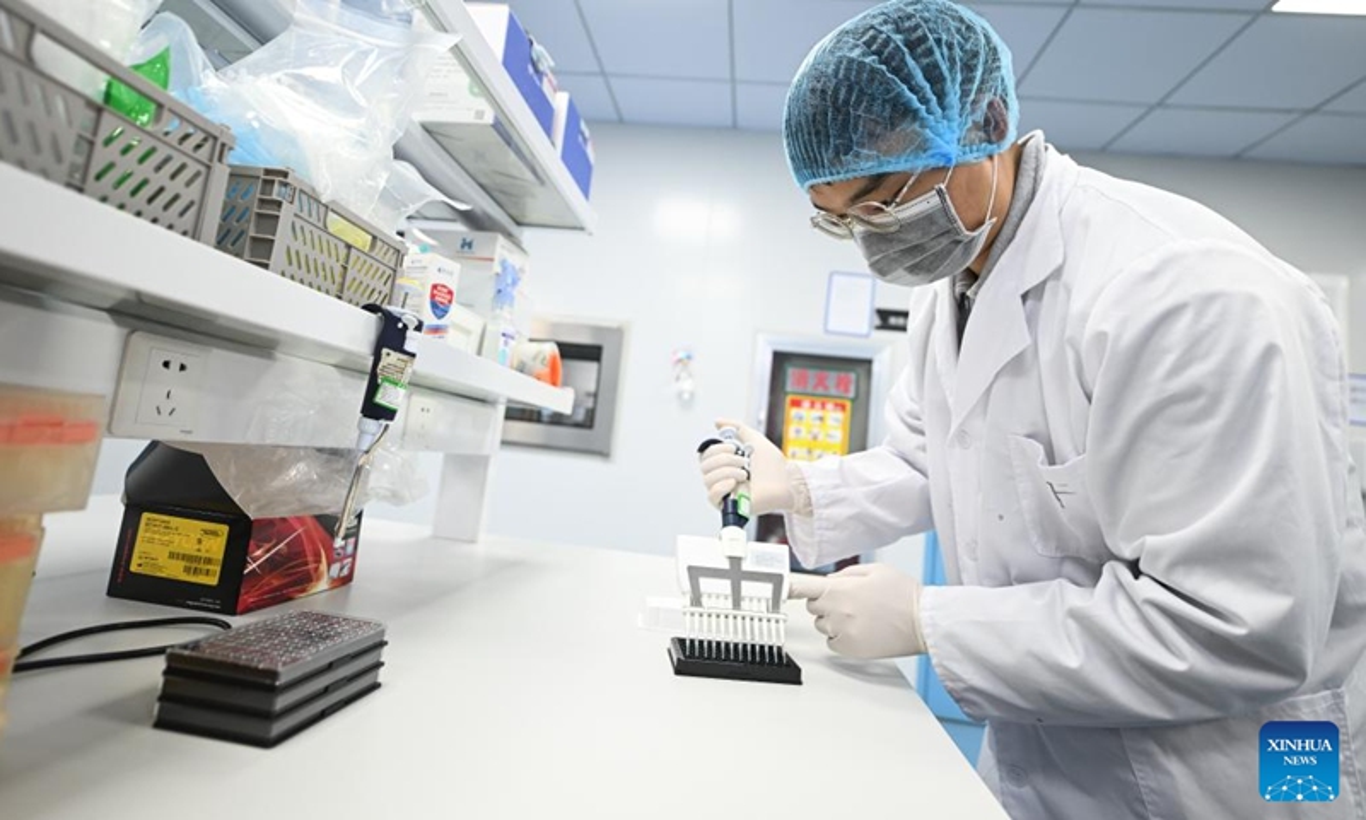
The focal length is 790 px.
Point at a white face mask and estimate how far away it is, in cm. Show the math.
Position in the image: (924, 240)
Opposite edges: (868, 263), (994, 205)
Span in the image = sqrt((994 - 868)^2 + (263 - 205)^2) = 139 px
True span: about 13.5 cm
Depth = focal length * true span / span in the image = 790 * 13.5 / 139 = 76.7 cm
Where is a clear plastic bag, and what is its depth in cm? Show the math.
Position in the image: (308, 465)
Opposite edges: (171, 445), (417, 462)
Span in the image = sqrt((417 - 171)^2 + (462 - 445)^2) = 247 px
True span: about 20.9 cm
Depth = focal length * true span / span in the image = 790 * 20.9 / 247 = 66.8 cm
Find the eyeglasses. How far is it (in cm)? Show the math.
Position in the image: (864, 216)
Opposite edges: (820, 231), (951, 175)
Span in the image = sqrt((951 - 820)^2 + (231 - 175)^2) = 142 px
True span: about 13.7 cm
Depth = focal length * true span / span in the image = 790 * 13.7 / 142 = 76.2 cm
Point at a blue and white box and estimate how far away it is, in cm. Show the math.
Position in the image: (574, 140)
Opposite edges: (560, 93), (586, 197)
Span in the image = sqrt((586 - 560)^2 + (197 - 93)^2) = 107 px
True span: about 15.2 cm
Depth = focal length * true span / span in the image = 790 * 15.2 / 107 = 112.2 cm
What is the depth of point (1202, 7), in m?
1.516
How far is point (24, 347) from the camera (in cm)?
42.0
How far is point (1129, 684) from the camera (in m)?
0.589
